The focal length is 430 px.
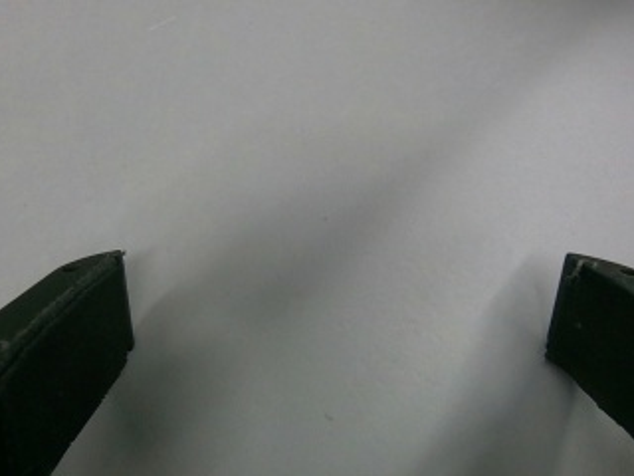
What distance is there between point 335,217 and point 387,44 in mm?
70

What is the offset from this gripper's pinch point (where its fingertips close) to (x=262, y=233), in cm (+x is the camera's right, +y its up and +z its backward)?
(-2.0, 0.9, -0.3)

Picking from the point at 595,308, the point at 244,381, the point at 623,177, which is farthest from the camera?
the point at 623,177

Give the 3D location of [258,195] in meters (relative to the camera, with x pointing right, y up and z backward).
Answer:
(-0.017, 0.012, -0.122)

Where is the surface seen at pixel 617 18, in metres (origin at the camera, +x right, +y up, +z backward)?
(0.107, 0.078, -0.156)

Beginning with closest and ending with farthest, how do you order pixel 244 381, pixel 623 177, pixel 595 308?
pixel 595 308, pixel 244 381, pixel 623 177

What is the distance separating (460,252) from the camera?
4.57 inches

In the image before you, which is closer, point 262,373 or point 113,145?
point 262,373

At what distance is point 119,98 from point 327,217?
79mm

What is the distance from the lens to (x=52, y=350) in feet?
0.20

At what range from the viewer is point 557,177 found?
0.13 m

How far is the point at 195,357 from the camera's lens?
0.335ft

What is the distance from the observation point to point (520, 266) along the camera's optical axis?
115 millimetres

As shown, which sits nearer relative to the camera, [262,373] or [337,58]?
[262,373]

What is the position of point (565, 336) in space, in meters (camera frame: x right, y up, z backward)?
(0.049, -0.019, -0.087)

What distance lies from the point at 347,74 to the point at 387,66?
1.4cm

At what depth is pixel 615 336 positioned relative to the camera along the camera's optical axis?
0.08m

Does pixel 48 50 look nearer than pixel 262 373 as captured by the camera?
No

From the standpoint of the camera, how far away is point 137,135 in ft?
0.43

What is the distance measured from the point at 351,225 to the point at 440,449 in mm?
58

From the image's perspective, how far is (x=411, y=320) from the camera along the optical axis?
4.25 inches

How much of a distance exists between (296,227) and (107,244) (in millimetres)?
51

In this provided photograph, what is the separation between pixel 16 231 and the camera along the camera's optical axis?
11.5 cm

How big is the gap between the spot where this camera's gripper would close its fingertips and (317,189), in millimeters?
24

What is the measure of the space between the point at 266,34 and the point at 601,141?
113 mm

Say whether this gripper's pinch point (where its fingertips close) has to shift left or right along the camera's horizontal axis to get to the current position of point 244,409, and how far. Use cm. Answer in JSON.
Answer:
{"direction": "left", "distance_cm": 2.2}

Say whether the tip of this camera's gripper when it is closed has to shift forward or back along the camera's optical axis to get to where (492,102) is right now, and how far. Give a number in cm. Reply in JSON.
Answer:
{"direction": "forward", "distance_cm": 2.5}
